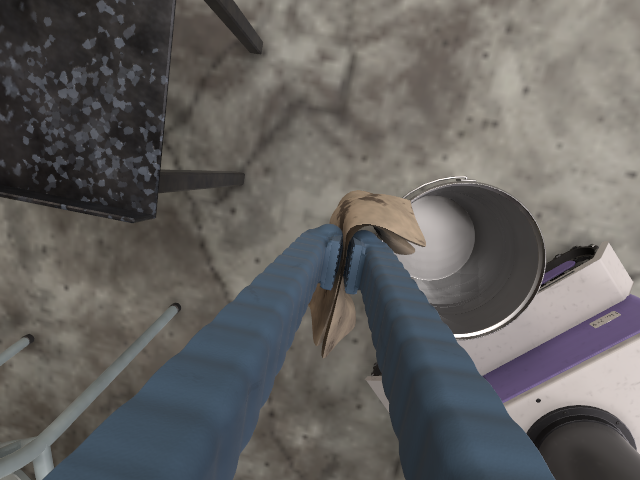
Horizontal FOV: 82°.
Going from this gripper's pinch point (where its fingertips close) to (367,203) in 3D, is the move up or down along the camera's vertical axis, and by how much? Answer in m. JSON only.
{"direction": "up", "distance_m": 0.045}

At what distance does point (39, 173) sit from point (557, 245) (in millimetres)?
990

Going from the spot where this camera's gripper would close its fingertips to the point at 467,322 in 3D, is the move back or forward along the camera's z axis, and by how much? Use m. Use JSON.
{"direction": "forward", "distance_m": 0.384}

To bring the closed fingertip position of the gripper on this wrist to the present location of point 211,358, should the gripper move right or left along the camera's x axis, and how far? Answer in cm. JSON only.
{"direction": "left", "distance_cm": 4.8}

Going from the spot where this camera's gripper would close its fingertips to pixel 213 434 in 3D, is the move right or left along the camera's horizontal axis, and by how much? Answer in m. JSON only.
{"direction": "left", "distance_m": 0.041}

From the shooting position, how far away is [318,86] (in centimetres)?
84.2

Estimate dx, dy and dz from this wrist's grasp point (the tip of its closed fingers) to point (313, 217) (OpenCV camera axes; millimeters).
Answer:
(-35, -69, 594)

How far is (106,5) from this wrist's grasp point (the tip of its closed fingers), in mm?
409

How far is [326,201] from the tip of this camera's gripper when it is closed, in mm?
594

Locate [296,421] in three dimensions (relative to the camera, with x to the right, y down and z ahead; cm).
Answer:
(-6.4, 49.3, 99.9)

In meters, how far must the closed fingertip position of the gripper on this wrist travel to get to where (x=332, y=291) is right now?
0.029

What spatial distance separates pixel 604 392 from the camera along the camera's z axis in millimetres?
658

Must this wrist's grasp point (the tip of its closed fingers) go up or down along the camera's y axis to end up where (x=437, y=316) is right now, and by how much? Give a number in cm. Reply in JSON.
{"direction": "down", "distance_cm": 1.8}

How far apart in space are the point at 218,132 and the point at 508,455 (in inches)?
35.62

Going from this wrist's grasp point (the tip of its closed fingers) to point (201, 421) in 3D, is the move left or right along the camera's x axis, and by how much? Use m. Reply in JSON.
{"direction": "left", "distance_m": 0.043}

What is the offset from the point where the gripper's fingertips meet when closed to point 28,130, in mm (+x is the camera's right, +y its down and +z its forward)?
(-385, -152, 159)

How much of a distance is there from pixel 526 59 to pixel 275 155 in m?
0.587

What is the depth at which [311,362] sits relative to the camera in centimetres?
96.4

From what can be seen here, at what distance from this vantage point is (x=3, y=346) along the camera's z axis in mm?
1050

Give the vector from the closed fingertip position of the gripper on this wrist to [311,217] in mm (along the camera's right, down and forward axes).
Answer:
(-40, -69, 594)
